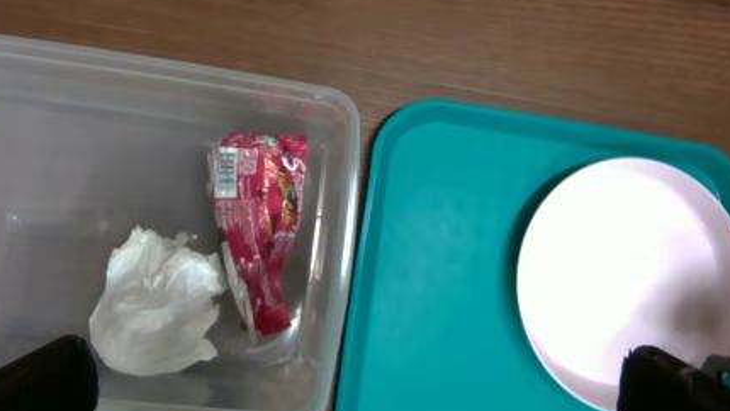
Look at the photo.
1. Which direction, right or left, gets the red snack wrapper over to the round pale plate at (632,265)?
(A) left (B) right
B
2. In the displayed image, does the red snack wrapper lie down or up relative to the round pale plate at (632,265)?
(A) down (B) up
B
